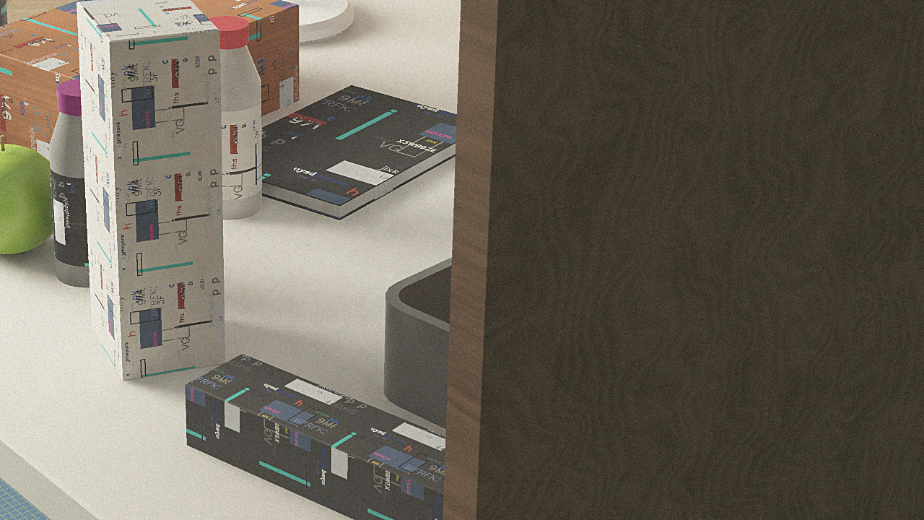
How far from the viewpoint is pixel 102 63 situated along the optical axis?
1.188m

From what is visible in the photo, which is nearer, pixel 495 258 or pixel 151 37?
pixel 495 258

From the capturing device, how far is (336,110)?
5.335 feet

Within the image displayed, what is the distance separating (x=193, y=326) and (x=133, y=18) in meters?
0.187

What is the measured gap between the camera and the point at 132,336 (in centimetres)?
124.9

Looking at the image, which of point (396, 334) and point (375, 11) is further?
point (375, 11)

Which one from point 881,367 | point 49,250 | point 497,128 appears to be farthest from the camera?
point 49,250

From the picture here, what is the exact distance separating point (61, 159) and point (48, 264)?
0.309ft

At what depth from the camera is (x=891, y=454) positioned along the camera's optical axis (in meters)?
1.033

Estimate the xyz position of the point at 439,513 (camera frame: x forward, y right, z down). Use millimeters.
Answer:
(1091, -11, 129)

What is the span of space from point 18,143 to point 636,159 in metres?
0.811

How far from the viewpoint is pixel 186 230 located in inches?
48.62

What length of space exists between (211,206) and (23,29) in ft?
1.318

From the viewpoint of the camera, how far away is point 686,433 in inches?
36.10

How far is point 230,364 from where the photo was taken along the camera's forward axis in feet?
3.935

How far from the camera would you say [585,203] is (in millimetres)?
821

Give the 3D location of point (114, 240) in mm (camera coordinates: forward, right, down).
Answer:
(1226, -199, -11)

